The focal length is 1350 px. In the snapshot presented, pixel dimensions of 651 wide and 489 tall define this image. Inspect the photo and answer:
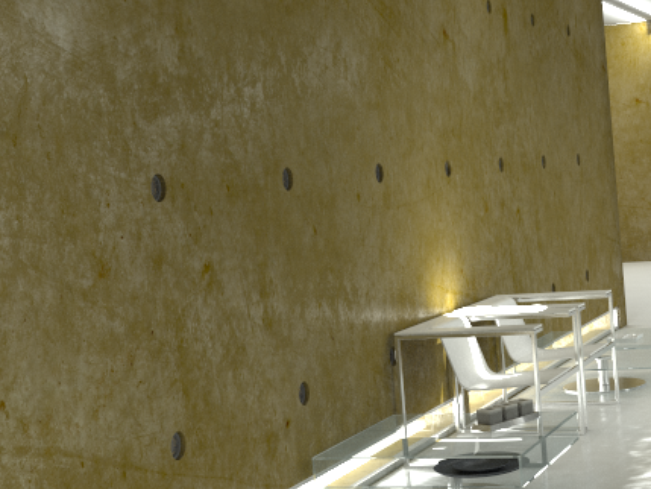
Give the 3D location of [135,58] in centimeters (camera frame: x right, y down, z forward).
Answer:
(-65, -64, 471)

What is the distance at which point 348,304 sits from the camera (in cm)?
620

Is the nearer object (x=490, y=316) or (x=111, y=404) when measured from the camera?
(x=111, y=404)

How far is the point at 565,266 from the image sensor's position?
9688 mm

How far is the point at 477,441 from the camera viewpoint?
5636 mm

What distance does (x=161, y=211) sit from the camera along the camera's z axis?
4.81 m

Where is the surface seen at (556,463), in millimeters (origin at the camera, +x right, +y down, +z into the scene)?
(1099, 1048, 6409)

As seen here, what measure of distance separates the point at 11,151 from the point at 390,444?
2.34 m

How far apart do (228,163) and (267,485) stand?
127 cm

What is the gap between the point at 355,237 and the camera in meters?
6.31

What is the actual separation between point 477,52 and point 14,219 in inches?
179

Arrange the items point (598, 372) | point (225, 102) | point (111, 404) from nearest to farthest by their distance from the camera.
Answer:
1. point (111, 404)
2. point (225, 102)
3. point (598, 372)

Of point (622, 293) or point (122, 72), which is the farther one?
point (622, 293)

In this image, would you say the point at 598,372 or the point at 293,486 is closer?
the point at 293,486

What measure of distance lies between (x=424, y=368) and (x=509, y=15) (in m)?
2.85

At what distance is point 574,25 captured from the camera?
10.4 metres

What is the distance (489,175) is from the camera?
8186 millimetres

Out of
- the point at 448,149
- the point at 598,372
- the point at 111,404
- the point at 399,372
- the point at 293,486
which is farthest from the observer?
the point at 598,372

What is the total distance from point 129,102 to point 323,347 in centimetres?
171

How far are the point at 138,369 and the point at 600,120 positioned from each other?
23.3ft

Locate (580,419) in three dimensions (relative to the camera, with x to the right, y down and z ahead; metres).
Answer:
(1.33, 0.92, 7.02)

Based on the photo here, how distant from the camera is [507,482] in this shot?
211 inches

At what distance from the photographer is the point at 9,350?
4.05 metres
